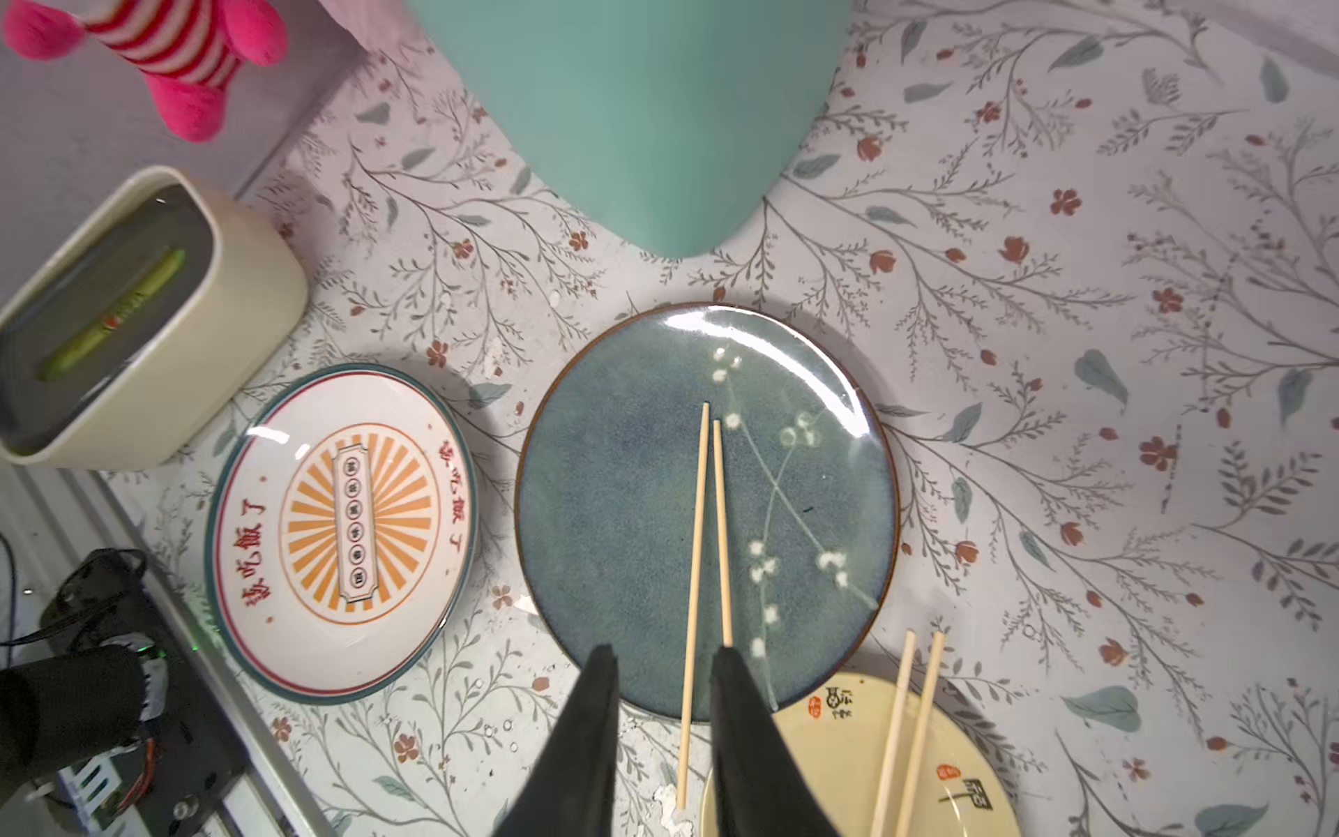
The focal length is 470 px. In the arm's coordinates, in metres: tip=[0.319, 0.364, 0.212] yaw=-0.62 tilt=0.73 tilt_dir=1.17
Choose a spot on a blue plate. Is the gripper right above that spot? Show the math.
Blue plate: at (602, 508)
Where the gripper would land: (725, 587)
Error right in the image ≈ -0.073 m
Error up in the image ≈ 0.041 m
Image right, in the arm's axes = (cos(yaw), sin(yaw)) = (cos(-0.62), sin(-0.62)) = (0.814, -0.581)
Image up, in the arm's axes = (-sin(yaw), cos(yaw)) = (0.581, 0.814)
Move = error right × image right + error up × image up = -0.073 × (0.814, -0.581) + 0.041 × (0.581, 0.814) = (-0.036, 0.076) m
Target = tip + move = (0.319, 0.364) + (-0.036, 0.076) = (0.283, 0.440) m
Distance to move = √((-0.036)² + 0.076²) = 0.084 m
Lined up (within 0.02 m)? 0.084 ≥ 0.02, so no
